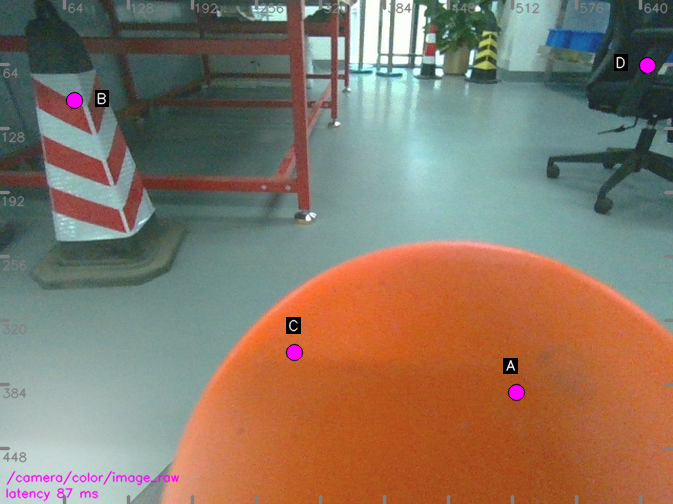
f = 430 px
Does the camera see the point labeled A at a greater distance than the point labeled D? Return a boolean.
false
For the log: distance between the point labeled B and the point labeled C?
118.9 cm
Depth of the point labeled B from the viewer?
100.4 cm
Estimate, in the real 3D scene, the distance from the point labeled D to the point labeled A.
175.3 cm
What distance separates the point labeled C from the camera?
8.3 cm
